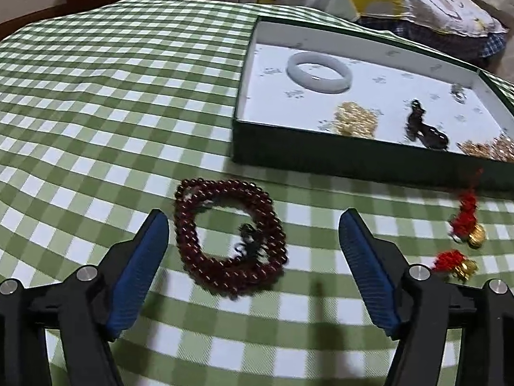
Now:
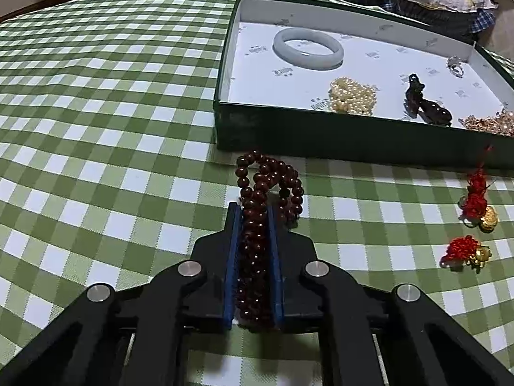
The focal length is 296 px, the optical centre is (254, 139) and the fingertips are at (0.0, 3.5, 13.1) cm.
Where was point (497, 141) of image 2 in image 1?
[489, 165]
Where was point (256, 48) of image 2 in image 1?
[270, 70]
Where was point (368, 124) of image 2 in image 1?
[369, 146]
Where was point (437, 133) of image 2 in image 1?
[433, 156]
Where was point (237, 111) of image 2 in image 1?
[251, 129]
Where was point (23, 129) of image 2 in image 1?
[50, 131]
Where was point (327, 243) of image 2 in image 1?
[326, 249]
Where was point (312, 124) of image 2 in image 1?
[319, 144]
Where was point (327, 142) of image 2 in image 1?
[331, 161]
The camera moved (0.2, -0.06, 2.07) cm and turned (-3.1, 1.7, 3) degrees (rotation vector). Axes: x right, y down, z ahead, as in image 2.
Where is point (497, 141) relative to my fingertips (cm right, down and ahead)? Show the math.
Same point in image 1: (489, 165)
Lens distortion: too large to triangulate
Depth by eye ≈ 15.8 cm
Right of the camera ≈ 17.3 cm
Down from the camera ≈ 0.1 cm
From the fingertips = (right, down, depth) - fingertips = (17.3, 0.1, 15.8) - (0.0, 3.5, 13.1) = (17.3, -3.4, 2.7) cm
Is that point where the fingertips would close? no
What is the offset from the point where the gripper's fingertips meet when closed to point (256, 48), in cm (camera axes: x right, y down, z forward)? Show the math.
Same point in image 1: (270, 70)
Lens distortion: small
Corrected for the turn = (270, 70) rotated by (3.1, -1.7, -3) degrees = (257, 52)
Parallax in y = 52 - 48 = 4 px, too small to triangulate
Depth by eye ≈ 26.9 cm
Right of the camera ≈ 0.1 cm
Down from the camera ≈ -8.6 cm
From the fingertips = (right, down, depth) - fingertips = (0.1, -8.6, 26.9) - (0.0, 3.5, 13.1) = (0.1, -12.1, 13.8) cm
Is that point where the fingertips would close? no
